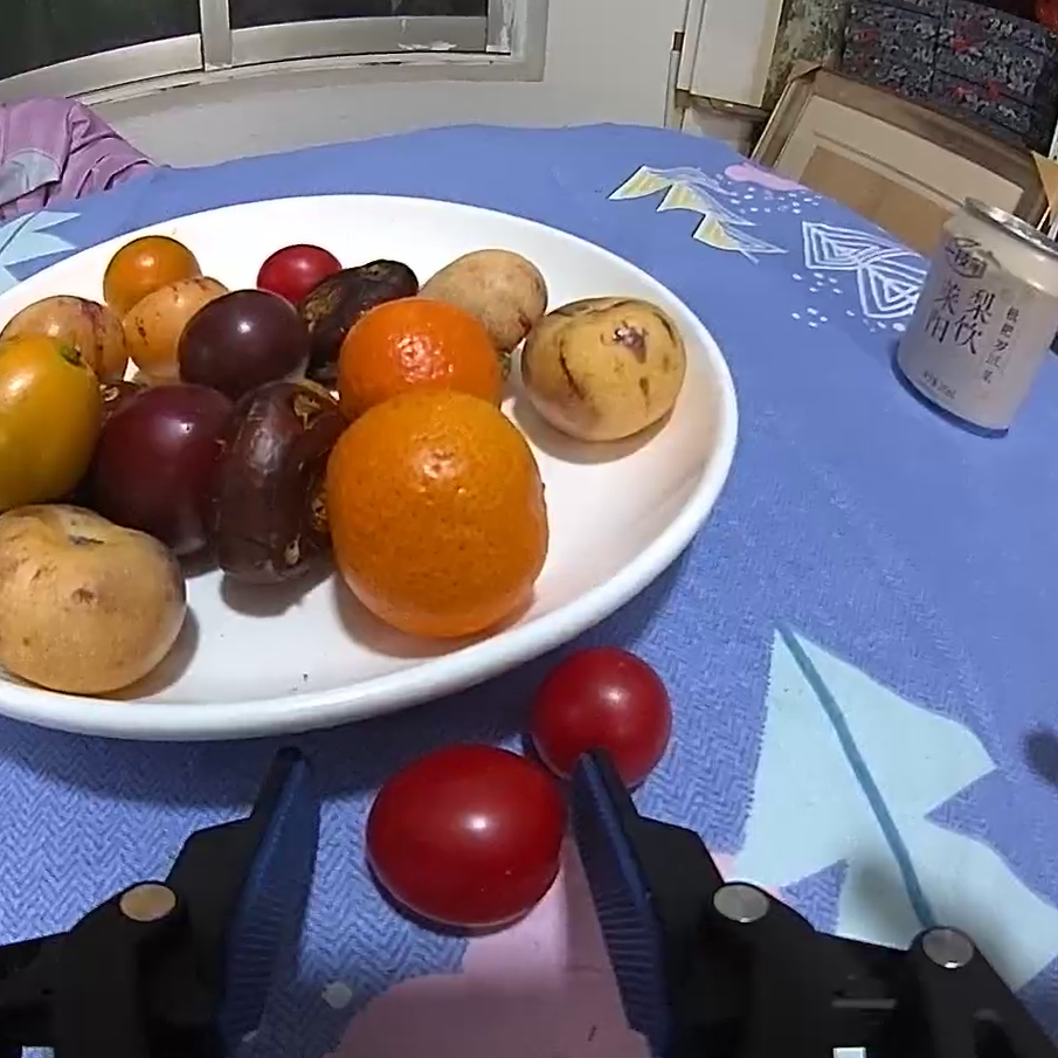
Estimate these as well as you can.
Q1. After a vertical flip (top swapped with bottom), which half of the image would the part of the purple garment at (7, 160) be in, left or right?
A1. left

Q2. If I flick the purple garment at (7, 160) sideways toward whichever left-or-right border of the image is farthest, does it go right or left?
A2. right

